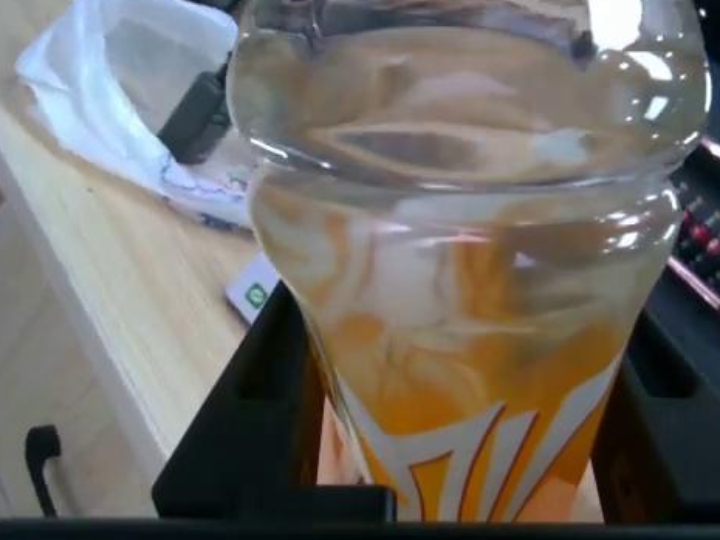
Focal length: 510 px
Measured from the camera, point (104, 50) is 56cm away.
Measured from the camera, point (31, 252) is 38cm away.
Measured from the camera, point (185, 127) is 56cm away.
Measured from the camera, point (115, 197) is 47cm away.
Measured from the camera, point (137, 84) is 62cm away.
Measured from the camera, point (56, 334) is 36cm away.
